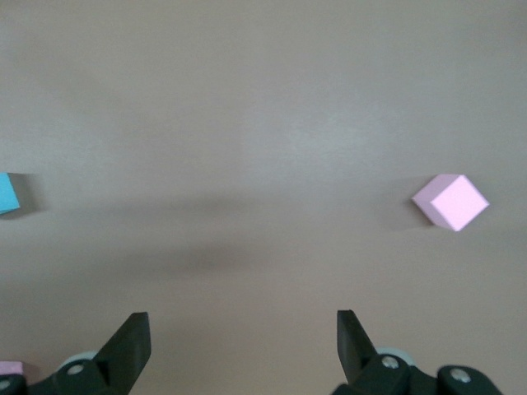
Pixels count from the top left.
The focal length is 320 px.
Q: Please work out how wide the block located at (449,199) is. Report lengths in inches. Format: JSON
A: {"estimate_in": 3.2}
